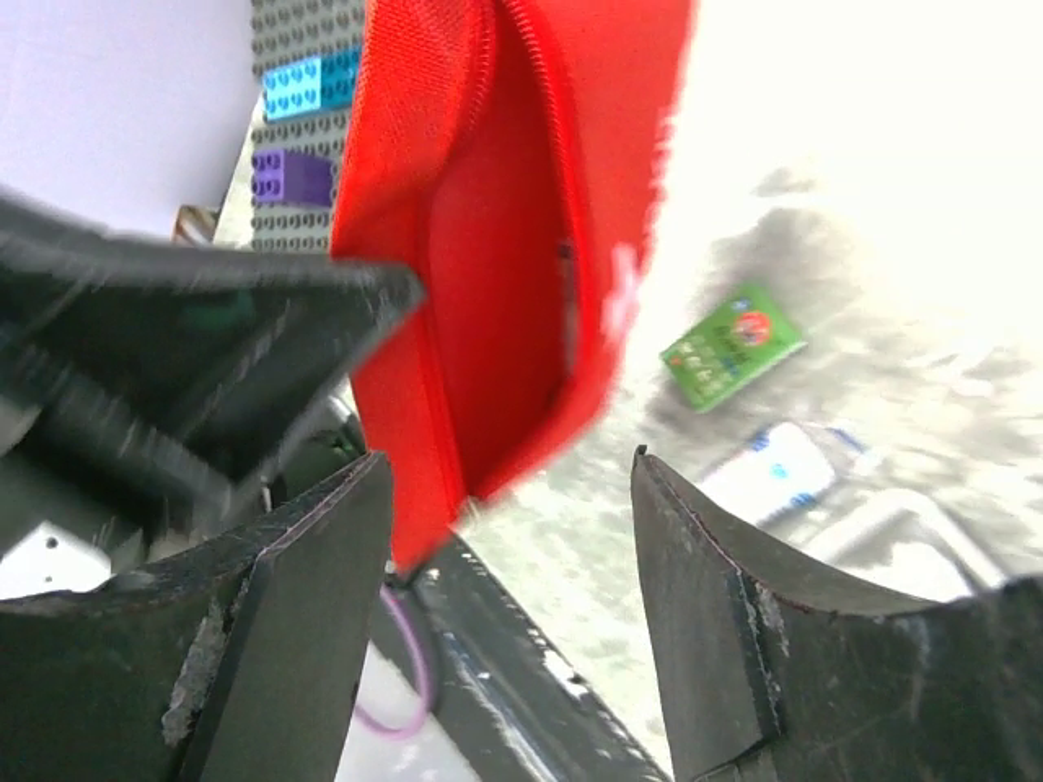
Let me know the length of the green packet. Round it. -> roughly 2in
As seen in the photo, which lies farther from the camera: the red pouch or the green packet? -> the green packet
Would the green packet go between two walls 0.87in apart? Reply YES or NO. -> NO
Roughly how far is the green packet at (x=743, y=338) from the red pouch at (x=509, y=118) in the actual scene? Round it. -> roughly 6in
